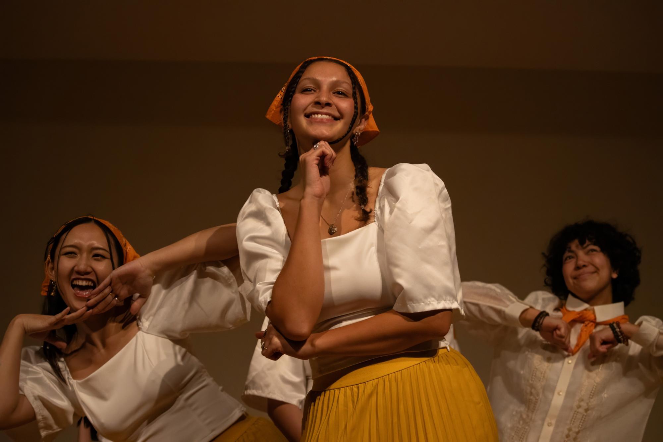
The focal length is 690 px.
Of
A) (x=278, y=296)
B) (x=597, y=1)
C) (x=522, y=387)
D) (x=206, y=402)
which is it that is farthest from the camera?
(x=597, y=1)

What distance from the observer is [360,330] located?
1.62 metres

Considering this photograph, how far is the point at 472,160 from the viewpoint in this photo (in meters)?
4.09

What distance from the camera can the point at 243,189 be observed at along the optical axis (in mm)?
4109

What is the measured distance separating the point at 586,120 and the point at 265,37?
1.94m

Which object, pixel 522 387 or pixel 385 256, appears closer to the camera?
pixel 385 256

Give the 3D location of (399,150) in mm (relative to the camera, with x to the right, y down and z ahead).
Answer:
(401, -415, 4070)

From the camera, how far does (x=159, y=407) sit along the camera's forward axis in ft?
7.64

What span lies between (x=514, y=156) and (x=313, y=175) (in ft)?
8.60

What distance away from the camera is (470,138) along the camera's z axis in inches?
161

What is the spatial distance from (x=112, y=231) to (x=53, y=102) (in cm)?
199

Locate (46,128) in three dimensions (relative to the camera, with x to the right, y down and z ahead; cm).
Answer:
(-171, -55, 414)

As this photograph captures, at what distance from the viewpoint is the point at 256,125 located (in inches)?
164

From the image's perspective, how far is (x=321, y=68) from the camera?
76.2 inches

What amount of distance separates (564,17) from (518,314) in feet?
5.87

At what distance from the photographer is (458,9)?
3686 millimetres

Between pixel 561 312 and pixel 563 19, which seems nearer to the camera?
pixel 561 312

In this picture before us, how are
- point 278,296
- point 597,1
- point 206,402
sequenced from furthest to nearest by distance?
point 597,1
point 206,402
point 278,296

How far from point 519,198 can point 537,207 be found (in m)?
0.12

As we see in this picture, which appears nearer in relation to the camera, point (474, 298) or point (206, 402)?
point (206, 402)

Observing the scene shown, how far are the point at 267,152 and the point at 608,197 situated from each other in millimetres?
2038

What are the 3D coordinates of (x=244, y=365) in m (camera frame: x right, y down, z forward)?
(-0.51, 0.84, 4.00)

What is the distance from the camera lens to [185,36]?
3949 mm
